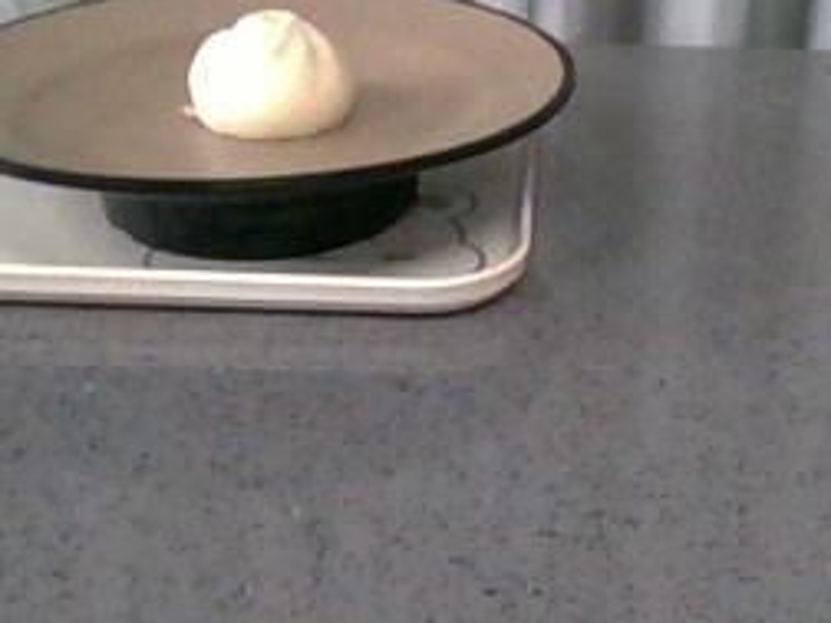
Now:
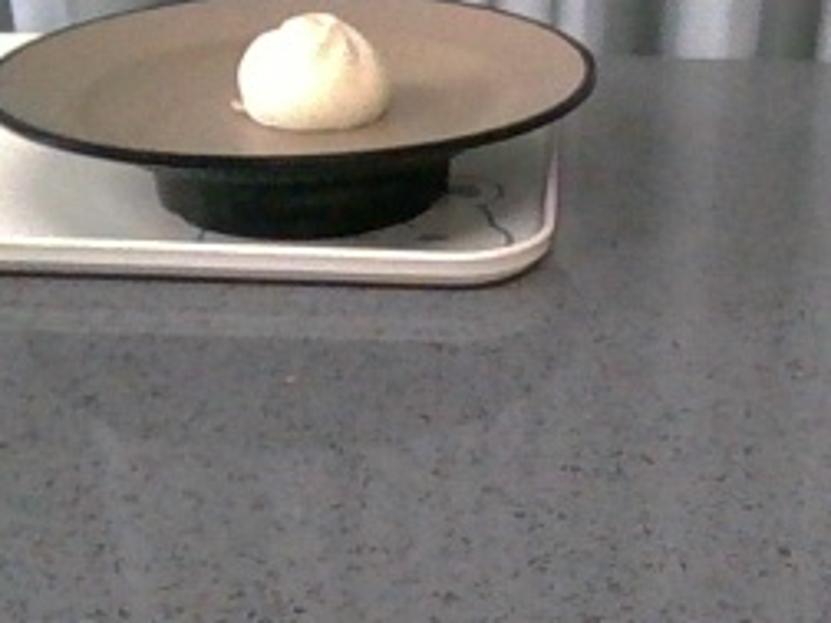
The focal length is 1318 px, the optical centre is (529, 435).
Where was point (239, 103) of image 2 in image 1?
[190, 109]
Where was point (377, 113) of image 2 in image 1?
[339, 118]
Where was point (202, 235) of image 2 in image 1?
[149, 257]
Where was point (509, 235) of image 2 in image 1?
[482, 255]
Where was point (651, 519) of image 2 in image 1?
[635, 595]
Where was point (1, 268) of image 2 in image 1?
out of view
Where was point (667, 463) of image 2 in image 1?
[653, 525]
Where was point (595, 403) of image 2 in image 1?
[573, 453]
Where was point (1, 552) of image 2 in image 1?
out of view
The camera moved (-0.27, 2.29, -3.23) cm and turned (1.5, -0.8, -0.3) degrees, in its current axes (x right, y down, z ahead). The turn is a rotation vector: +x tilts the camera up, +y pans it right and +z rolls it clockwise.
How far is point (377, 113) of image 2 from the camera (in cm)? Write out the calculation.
Match in image 1: (339, 118)
Lens distortion: small
With the camera's turn undone = (339, 118) rotated by (-1.5, 0.8, 0.3) degrees = (360, 154)
Disparity in y = 154 - 113 = 41 px
Pixels from centre = 154 - 435 = -281 px
Depth = (focal length * move down - pixels from centre * move ahead) / disparity = (1318 * 2.29 - (-281) * (-3.23)) / 41 = (3018.22 - 907.63) / 41 = 2110.59 / 41 = 51.5 cm
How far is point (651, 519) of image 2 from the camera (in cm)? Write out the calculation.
Match in image 1: (635, 595)
Lens distortion: small
With the camera's turn undone = (635, 595) rotated by (-1.5, 0.8, 0.3) degrees = (653, 631)
Disparity in y = 631 - 519 = 112 px
Pixels from centre = 631 - 435 = 196 px
Depth = (focal length * move down - pixels from centre * move ahead) / disparity = (1318 * 2.29 - 196 * (-3.23)) / 112 = (3018.22 - (-633.08)) / 112 = 3651.3 / 112 = 32.6 cm
